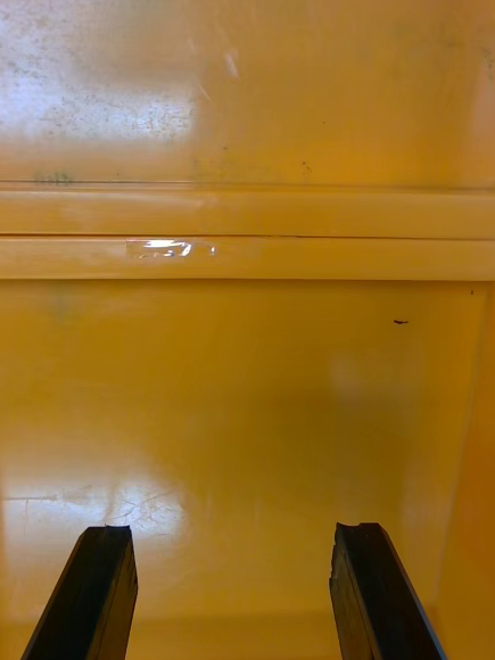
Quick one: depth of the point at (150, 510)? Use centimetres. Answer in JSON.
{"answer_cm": 25.8}
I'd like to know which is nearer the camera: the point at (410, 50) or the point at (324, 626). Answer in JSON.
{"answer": "point at (410, 50)"}
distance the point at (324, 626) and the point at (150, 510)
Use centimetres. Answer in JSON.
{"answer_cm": 14.4}
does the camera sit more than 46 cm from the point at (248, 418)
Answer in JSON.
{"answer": false}
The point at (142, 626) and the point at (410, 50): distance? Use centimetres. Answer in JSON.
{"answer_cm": 35.5}
